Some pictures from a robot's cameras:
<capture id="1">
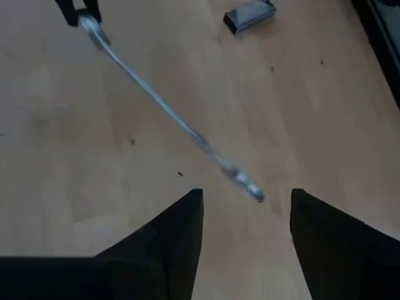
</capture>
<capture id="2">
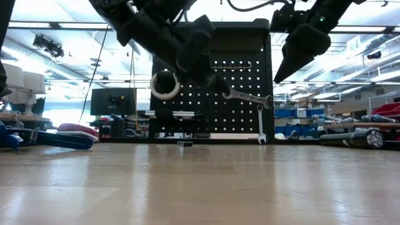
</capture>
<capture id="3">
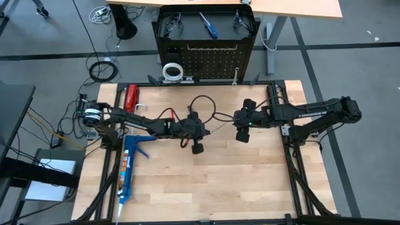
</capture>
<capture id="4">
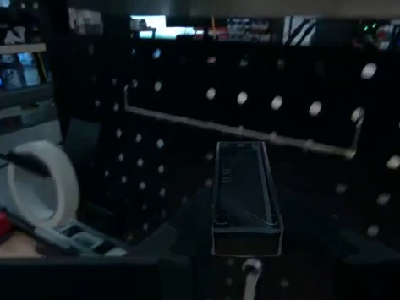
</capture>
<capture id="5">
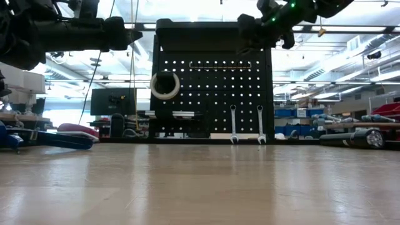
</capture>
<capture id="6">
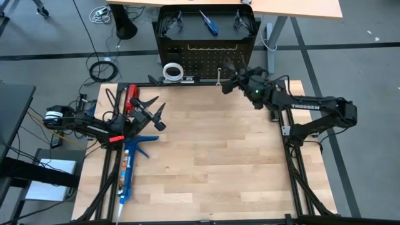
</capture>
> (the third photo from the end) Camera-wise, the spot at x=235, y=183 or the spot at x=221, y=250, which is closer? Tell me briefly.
The spot at x=221, y=250, I think.
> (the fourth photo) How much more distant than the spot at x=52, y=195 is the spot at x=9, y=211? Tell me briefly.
22.7 centimeters more distance.
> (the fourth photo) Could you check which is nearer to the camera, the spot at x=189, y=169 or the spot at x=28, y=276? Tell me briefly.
It's the spot at x=28, y=276.
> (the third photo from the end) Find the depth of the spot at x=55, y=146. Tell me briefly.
Maybe 31.4 centimeters.
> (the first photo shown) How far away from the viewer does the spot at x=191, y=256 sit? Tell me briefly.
Its depth is about 8.6 centimeters.
